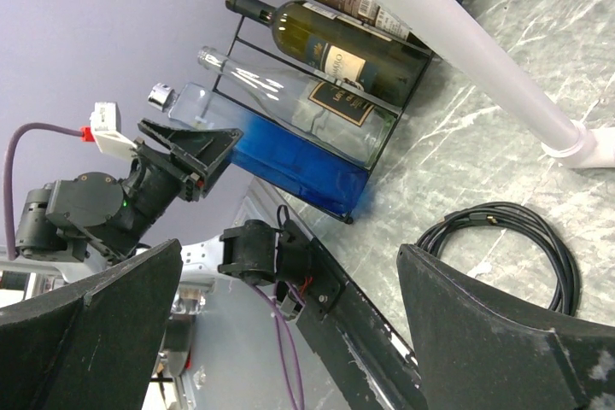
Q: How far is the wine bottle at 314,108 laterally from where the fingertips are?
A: Right by 2.1 centimeters
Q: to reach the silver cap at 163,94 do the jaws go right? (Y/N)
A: N
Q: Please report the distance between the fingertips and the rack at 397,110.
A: About 41.5 centimeters
